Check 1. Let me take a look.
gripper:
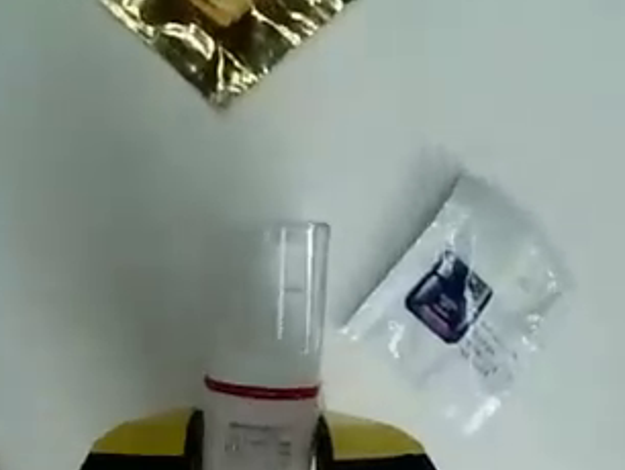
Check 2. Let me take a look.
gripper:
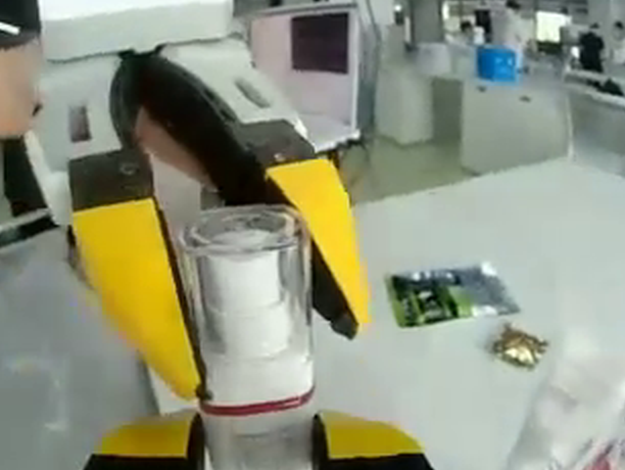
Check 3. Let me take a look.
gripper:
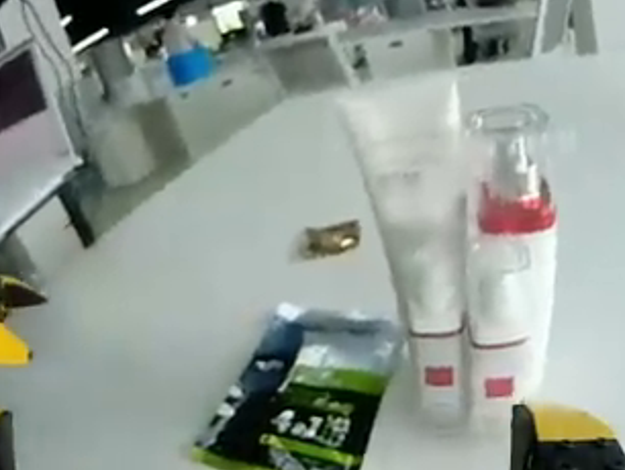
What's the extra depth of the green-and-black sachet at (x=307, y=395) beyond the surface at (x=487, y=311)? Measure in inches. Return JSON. {"value_in": 4.3}
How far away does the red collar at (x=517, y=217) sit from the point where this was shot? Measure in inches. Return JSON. {"value_in": 7.0}
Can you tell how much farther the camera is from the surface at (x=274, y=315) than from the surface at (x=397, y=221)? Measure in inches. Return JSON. {"value_in": 6.3}
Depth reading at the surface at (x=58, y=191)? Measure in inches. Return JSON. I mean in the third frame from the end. {"value_in": 4.6}
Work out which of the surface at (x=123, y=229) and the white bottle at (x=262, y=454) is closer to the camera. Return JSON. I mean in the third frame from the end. {"value": "white bottle at (x=262, y=454)"}
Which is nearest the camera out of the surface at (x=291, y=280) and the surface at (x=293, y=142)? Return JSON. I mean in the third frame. {"value": "surface at (x=291, y=280)"}
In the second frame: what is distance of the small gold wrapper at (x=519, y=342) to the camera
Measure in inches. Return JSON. {"value_in": 17.3}
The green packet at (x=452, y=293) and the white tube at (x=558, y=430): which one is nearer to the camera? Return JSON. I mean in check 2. {"value": "white tube"}
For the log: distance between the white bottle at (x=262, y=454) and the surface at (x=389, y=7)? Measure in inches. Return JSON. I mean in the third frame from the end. {"value_in": 5.5}
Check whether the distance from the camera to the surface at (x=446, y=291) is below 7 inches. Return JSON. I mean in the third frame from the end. {"value": true}
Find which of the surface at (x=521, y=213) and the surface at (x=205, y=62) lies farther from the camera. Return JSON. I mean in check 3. {"value": "surface at (x=205, y=62)"}
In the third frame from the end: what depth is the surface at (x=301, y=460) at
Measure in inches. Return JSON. {"value_in": 4.0}
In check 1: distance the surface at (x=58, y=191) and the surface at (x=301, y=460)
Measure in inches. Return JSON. {"value_in": 4.2}
